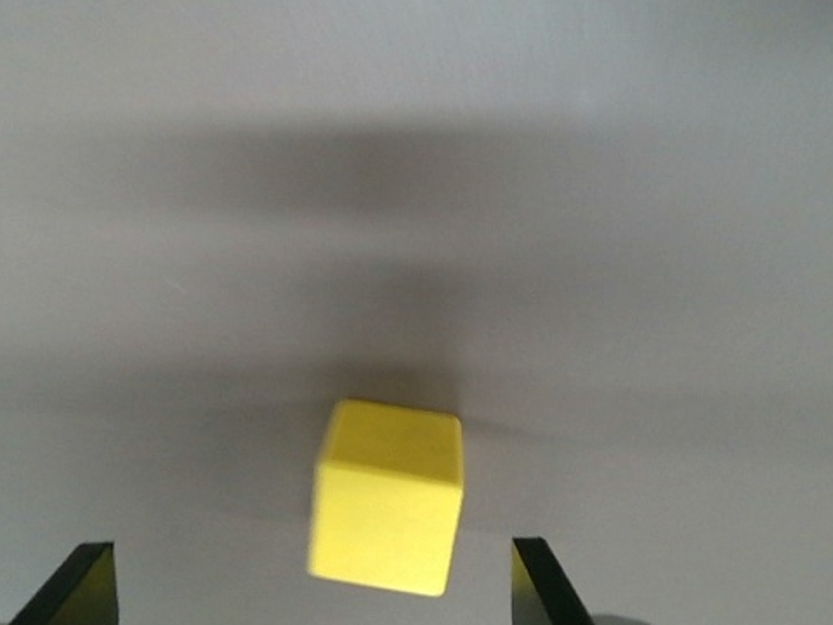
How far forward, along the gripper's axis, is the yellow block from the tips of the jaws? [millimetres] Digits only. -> 65
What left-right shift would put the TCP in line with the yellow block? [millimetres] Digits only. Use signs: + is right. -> 22
